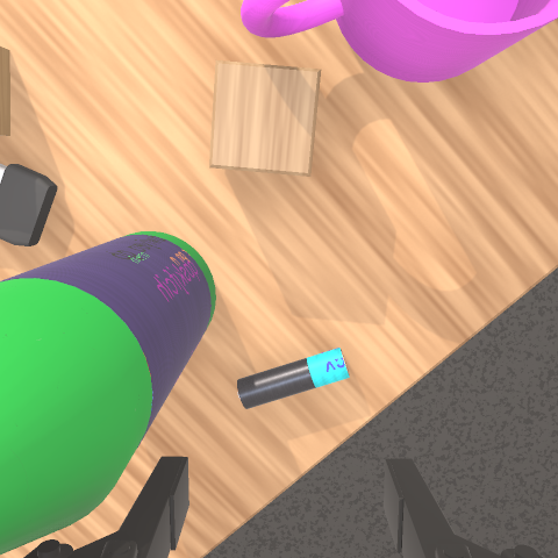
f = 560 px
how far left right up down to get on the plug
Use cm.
11.8cm left and 8.0cm up in the gripper's own frame.
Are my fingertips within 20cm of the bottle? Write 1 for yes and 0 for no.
1
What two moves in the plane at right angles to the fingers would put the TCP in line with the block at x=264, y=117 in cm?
Move the gripper 0.8cm left and 11.1cm up.
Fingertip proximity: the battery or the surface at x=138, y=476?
The battery is nearest.
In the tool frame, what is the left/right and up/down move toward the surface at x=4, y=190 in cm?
Translate 12.1cm left and 8.5cm up.
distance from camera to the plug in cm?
24.0cm.
